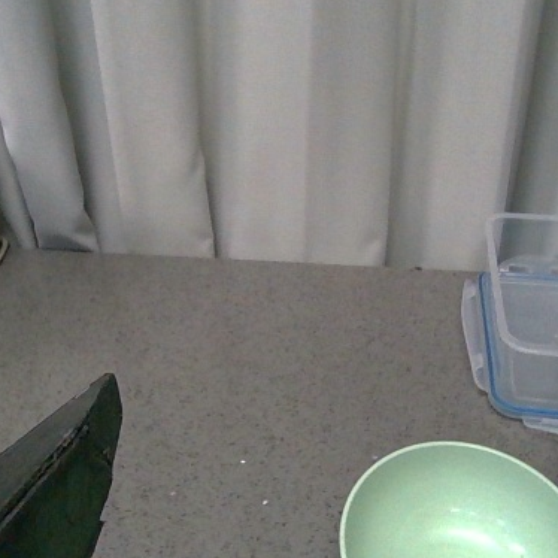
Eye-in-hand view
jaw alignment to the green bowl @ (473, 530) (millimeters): 94 right, 253 down
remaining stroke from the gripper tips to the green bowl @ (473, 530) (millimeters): 151
